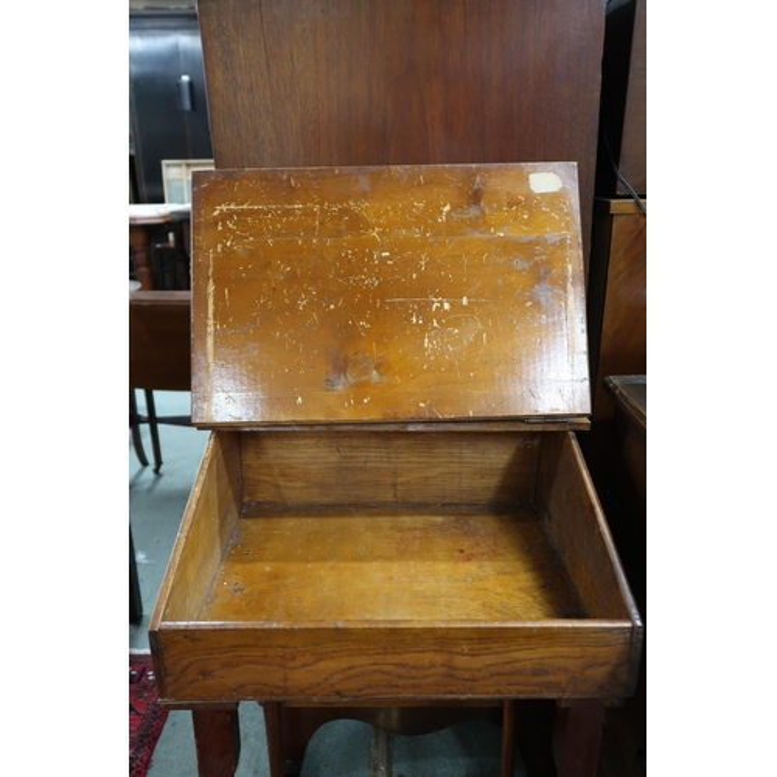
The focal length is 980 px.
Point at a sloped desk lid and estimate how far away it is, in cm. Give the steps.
Location: (389, 294)
Endpoints: (193, 300), (581, 291)
Span in the image = sqrt((581 - 193)^2 + (300 - 291)^2) = 388 px
True span ≈ 58.0 cm
Distance = focal length * true span / span in the image = 980 * 58.0 / 388 = 146.5 cm
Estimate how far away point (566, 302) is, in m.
1.463
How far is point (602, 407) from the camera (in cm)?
165.9
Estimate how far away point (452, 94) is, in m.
1.559
